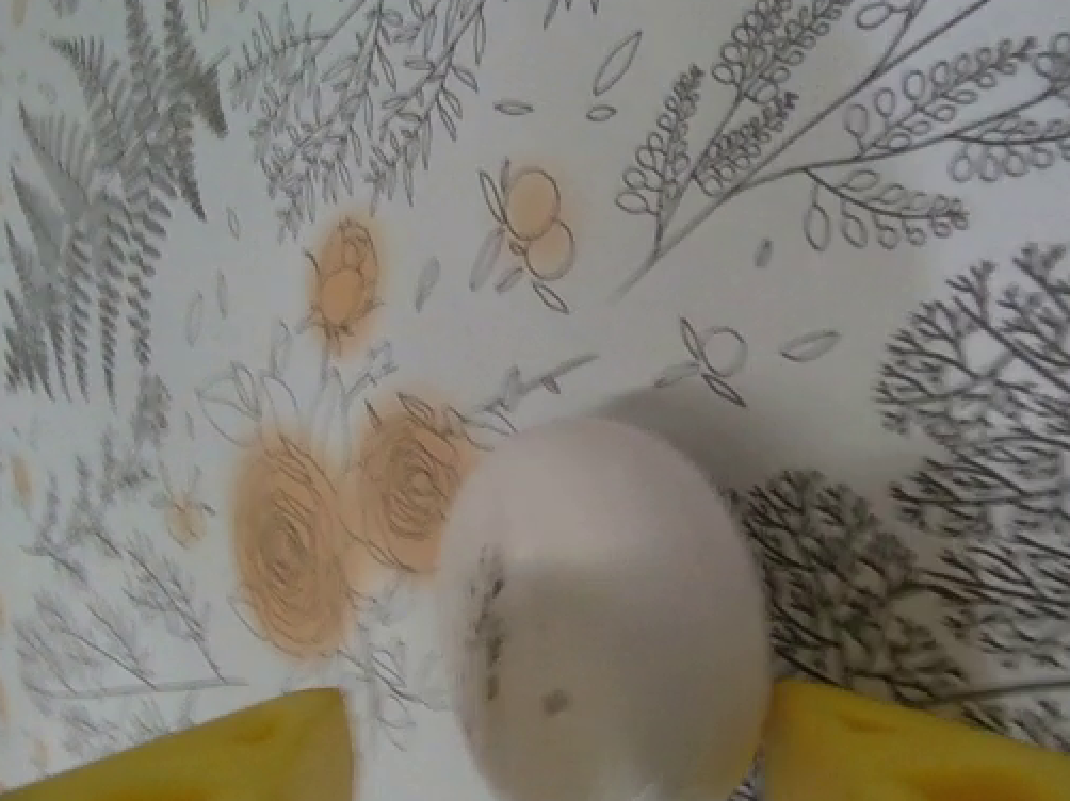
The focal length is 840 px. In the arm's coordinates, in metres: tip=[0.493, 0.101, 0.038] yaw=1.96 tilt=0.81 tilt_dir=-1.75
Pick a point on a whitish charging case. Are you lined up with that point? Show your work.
Whitish charging case: at (597, 625)
Where the gripper would land, going straight down: (560, 727)
Gap right in the picture ≈ 0.008 m
Gap up in the picture ≈ 0.015 m
Picture right, in the arm's axes = (cos(yaw), sin(yaw)) = (cos(1.96), sin(1.96)) = (-0.379, 0.925)
Picture up, in the arm's axes = (-sin(yaw), cos(yaw)) = (-0.925, -0.379)
Move = gap right · picture right + gap up · picture up = 0.008 · (-0.379, 0.925) + 0.015 · (-0.925, -0.379) = (-0.017, 0.002) m
Goal = tip + move = (0.493, 0.101) + (-0.017, 0.002) = (0.476, 0.103) m
Length of the move = √((-0.017)² + 0.002²) = 0.017 m
Lined up (within 0.02 m)? 0.017 < 0.02, so yes
